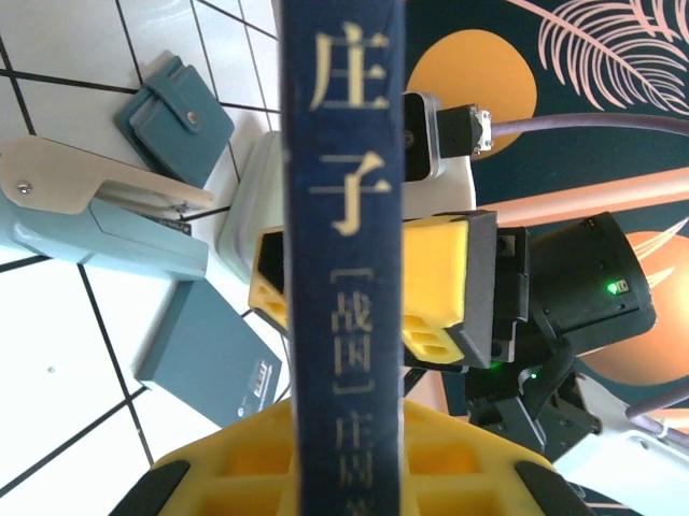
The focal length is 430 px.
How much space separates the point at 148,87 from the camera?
0.32 metres

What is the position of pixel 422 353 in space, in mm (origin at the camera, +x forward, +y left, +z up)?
(159, -30, -35)

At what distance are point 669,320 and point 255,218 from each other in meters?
0.57

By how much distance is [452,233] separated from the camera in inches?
5.17

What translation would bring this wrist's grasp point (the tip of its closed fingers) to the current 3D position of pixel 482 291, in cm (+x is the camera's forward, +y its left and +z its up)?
(5.3, -4.7, 2.3)

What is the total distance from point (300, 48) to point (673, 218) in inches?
26.43

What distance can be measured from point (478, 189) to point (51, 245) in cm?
54.8

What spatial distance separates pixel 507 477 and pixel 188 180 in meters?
0.32

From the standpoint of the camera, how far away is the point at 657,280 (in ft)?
1.87

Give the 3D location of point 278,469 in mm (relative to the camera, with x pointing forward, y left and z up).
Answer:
(71, 11, -35)

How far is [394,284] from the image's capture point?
0.05 metres

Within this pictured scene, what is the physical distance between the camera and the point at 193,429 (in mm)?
314

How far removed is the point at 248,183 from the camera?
16.10 inches

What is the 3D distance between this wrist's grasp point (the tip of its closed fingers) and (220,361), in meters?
0.27

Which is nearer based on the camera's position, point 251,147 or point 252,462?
point 252,462

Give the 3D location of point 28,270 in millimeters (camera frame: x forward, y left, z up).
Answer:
(223, 167, -5)

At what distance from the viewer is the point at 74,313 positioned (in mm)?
244

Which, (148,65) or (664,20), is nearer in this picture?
(148,65)

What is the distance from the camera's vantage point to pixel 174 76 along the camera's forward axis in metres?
0.34

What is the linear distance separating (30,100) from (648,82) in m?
0.65

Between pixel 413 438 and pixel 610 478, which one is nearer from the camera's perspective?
pixel 413 438

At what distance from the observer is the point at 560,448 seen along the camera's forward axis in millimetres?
271

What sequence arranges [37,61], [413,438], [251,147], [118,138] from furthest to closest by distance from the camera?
1. [251,147]
2. [118,138]
3. [37,61]
4. [413,438]

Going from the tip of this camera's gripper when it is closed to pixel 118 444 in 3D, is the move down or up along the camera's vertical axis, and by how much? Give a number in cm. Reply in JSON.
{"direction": "down", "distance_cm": 7.8}

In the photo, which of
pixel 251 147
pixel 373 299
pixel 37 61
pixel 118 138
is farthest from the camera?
pixel 251 147

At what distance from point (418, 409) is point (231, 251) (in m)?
0.31

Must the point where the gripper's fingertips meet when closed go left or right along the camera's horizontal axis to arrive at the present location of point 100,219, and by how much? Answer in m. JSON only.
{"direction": "left", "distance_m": 0.133}
